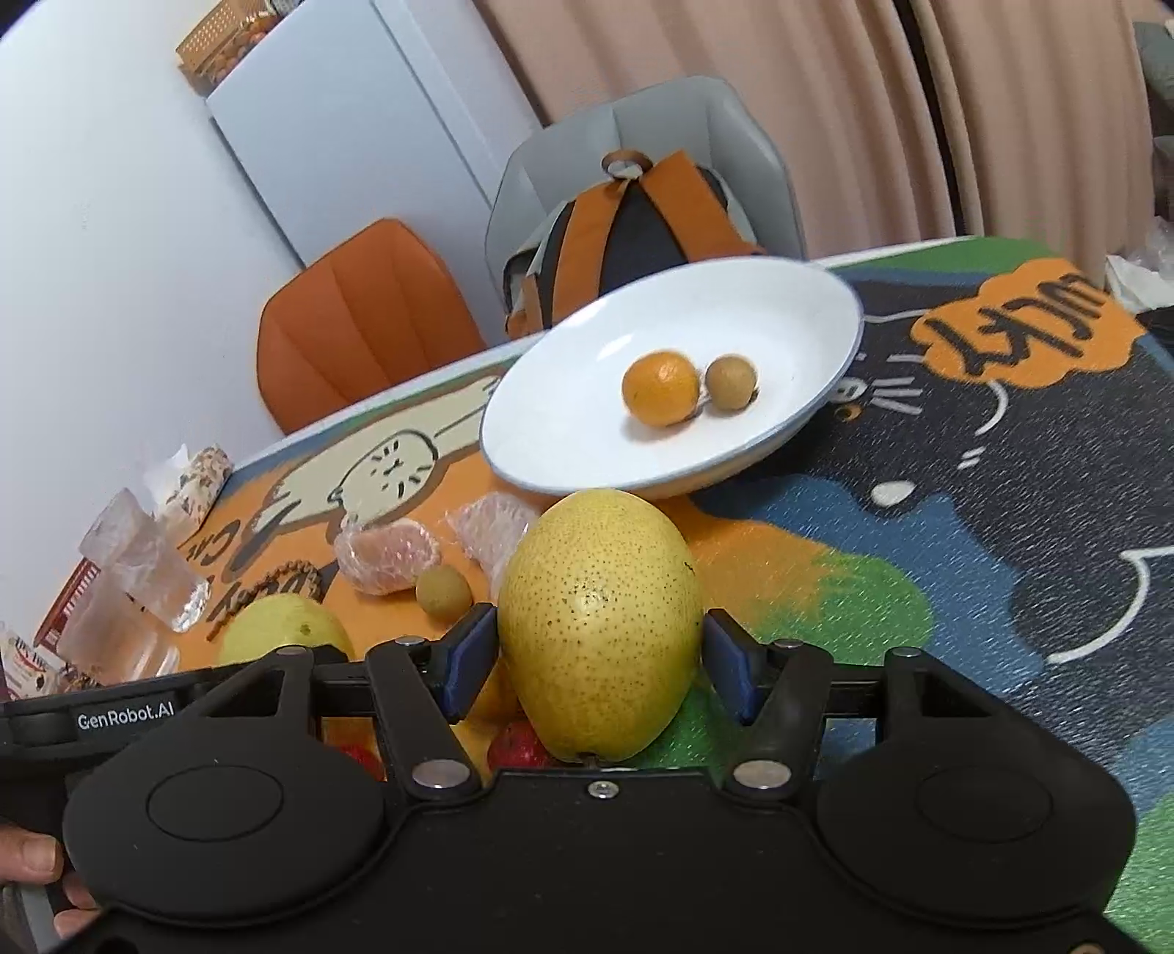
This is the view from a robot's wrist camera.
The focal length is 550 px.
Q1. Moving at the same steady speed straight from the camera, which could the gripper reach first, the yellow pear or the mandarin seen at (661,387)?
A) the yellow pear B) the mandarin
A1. A

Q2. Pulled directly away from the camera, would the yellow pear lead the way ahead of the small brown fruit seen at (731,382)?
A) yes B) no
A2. B

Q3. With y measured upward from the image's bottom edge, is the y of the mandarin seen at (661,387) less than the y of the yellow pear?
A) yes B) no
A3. B

